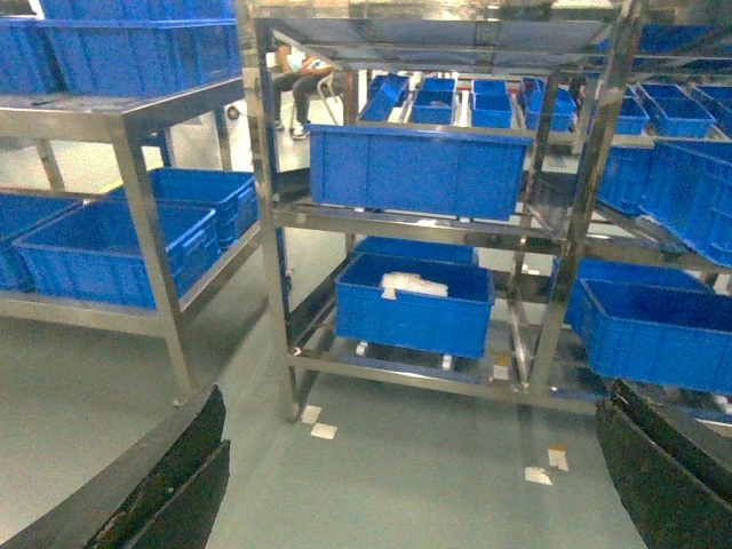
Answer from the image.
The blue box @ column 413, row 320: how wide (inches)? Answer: 15.9 inches
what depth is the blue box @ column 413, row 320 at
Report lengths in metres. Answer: 1.237 metres
